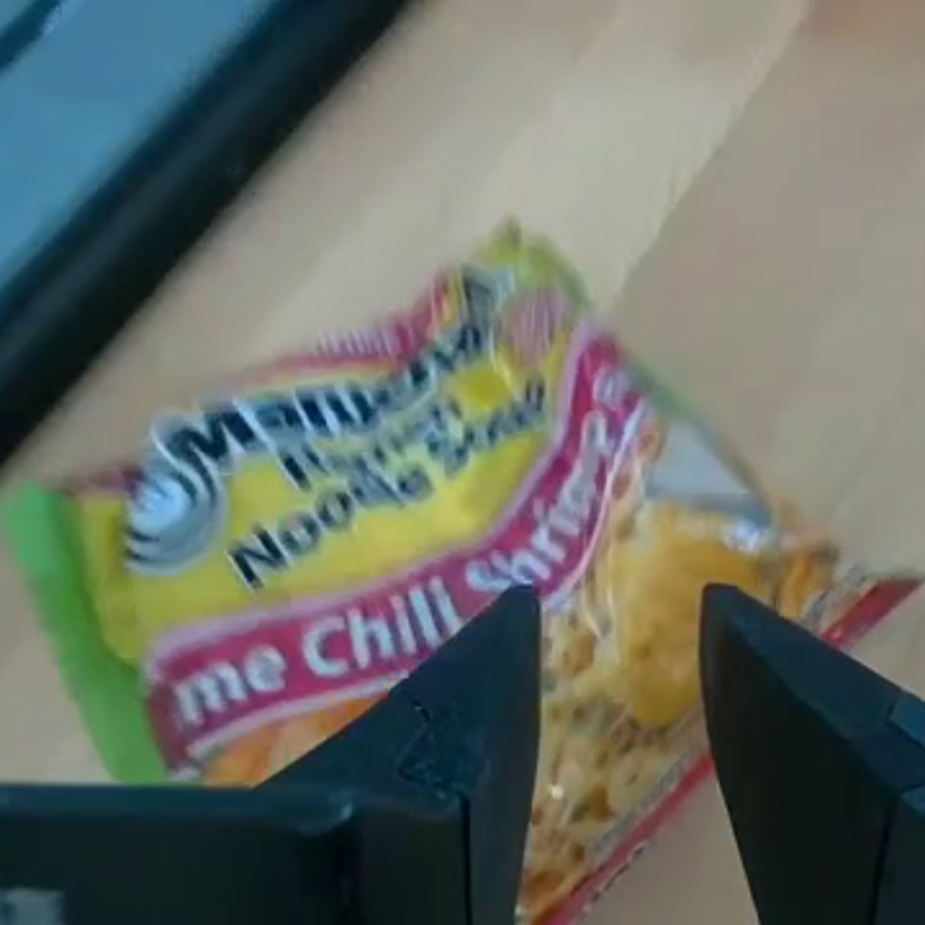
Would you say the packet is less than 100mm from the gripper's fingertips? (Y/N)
Y.

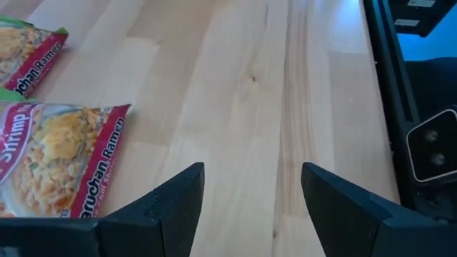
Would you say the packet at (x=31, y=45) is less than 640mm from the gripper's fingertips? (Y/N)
Y.

